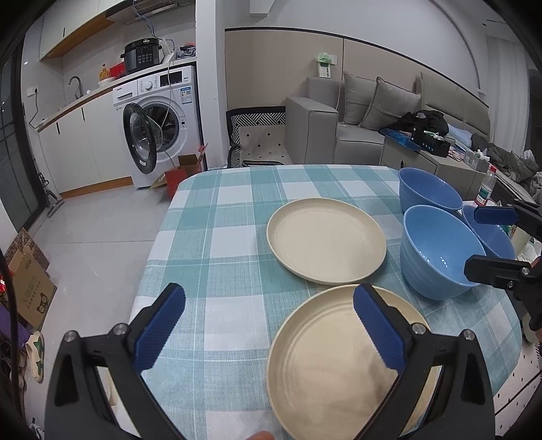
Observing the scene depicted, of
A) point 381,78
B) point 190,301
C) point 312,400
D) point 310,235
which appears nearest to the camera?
point 312,400

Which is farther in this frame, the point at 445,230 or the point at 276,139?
the point at 276,139

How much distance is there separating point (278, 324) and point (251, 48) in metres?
1.927

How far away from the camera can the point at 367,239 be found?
1.097 feet

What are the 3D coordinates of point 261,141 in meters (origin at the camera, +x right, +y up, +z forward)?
(-0.075, 0.787, 1.847)

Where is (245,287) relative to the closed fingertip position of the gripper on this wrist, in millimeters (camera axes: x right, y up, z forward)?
(-32, -50, 146)

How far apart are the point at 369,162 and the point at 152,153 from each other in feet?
4.347

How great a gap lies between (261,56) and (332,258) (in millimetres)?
1812

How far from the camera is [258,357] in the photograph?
0.200 meters

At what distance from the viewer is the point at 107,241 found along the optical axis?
97.7 centimetres

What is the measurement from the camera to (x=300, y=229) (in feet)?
1.181

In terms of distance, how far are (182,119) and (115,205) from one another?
2.680 ft

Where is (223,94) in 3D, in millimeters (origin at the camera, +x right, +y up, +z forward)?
(-345, 975, 1303)

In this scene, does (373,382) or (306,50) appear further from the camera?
(306,50)

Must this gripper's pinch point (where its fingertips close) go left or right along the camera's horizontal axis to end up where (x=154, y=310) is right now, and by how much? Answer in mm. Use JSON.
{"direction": "left", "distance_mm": 52}

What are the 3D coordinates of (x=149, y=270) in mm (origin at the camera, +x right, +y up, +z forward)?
(-193, -73, 289)

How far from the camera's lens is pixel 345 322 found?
0.722 feet

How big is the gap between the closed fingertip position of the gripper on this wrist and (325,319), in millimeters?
138

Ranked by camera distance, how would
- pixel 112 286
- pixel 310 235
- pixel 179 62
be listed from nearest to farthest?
pixel 310 235
pixel 112 286
pixel 179 62

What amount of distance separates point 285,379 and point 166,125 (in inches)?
57.57

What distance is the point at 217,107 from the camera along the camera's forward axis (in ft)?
3.815

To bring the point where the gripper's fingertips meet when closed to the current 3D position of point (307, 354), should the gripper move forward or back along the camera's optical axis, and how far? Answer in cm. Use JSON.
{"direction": "forward", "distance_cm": 6.3}

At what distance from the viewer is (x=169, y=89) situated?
0.986 metres

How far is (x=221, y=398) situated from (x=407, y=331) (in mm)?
200

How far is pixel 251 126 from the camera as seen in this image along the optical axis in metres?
1.739

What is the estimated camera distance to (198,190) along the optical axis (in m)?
0.479

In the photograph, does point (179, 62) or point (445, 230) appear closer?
point (445, 230)
